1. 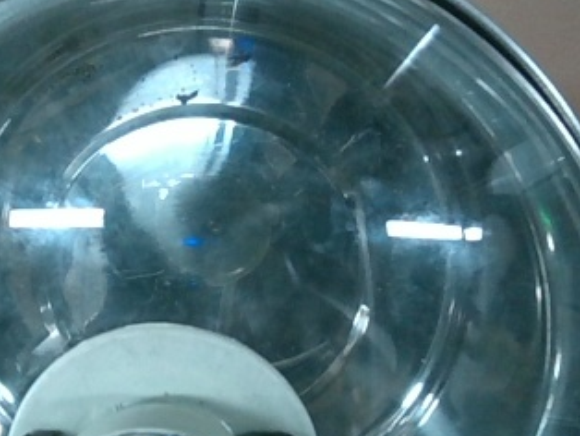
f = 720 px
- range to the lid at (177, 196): 0.183 m
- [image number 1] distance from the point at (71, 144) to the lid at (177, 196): 0.031 m
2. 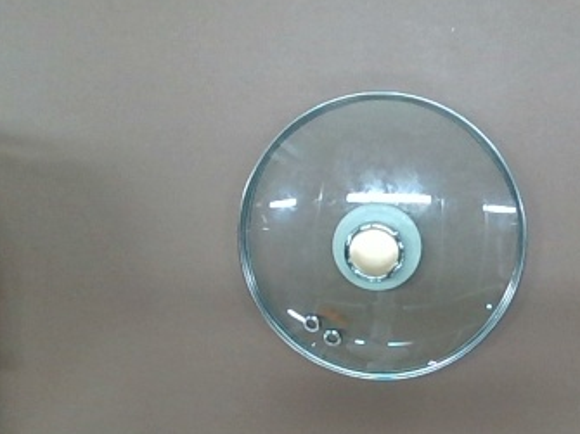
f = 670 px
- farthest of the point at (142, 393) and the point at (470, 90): the point at (142, 393)
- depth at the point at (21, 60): 0.604 m
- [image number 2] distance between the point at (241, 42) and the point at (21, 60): 0.185 m
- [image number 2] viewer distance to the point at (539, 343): 0.535 m
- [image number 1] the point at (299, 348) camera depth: 0.193 m
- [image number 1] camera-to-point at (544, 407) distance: 0.193 m
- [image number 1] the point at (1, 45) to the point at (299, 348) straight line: 0.109 m
